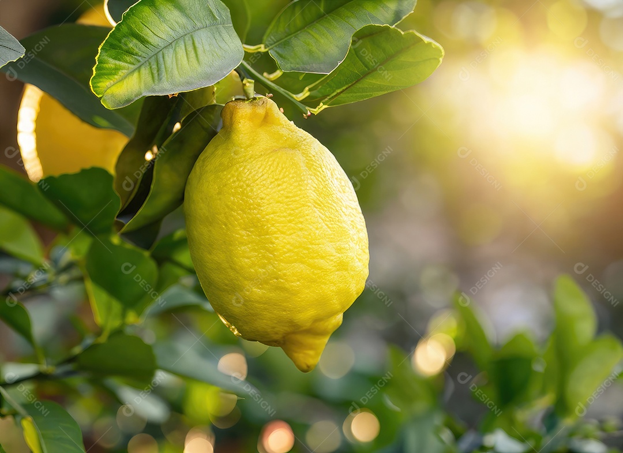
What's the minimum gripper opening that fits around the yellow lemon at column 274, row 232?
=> I'd say 0.058 meters.
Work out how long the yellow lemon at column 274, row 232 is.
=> Roughly 0.093 meters at its longest.
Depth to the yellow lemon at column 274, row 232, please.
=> 0.277 meters.
